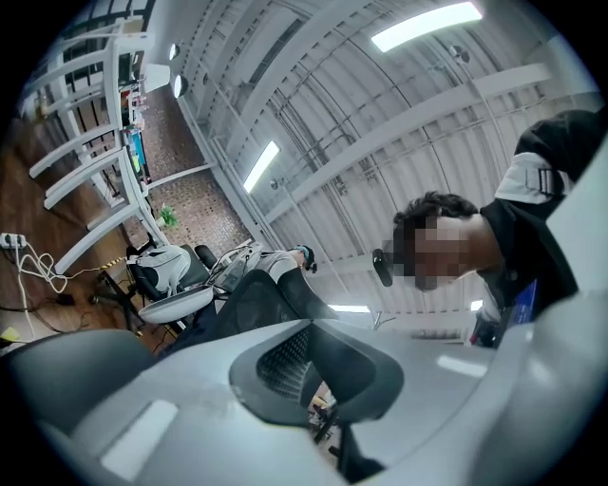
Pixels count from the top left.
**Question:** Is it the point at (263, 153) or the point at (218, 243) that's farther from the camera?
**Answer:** point at (218, 243)

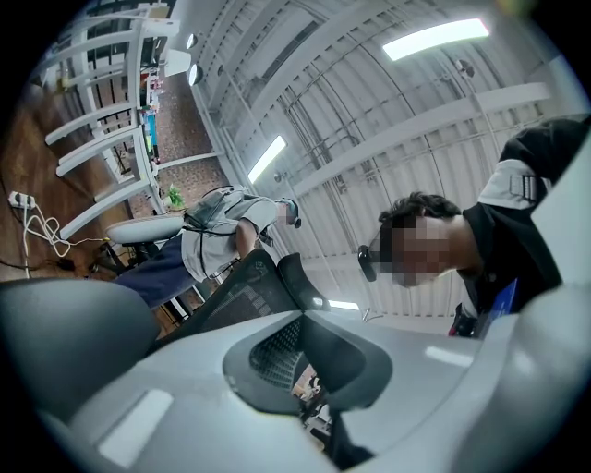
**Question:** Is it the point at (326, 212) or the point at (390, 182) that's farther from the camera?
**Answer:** point at (326, 212)

